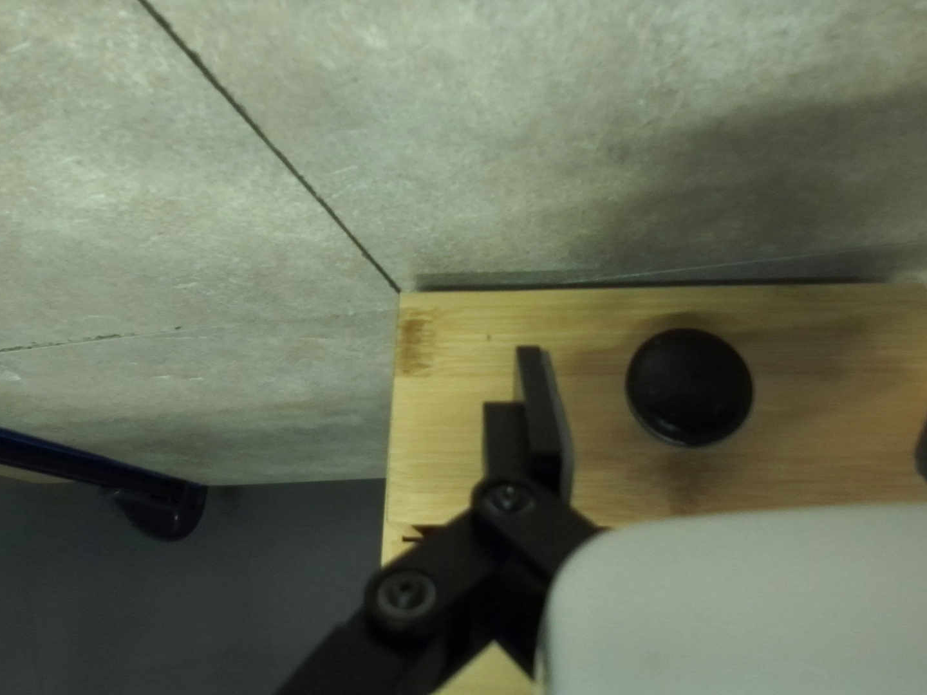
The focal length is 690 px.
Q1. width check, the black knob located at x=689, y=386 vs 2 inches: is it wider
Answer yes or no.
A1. No.

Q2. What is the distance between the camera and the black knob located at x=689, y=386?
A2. 190 millimetres.

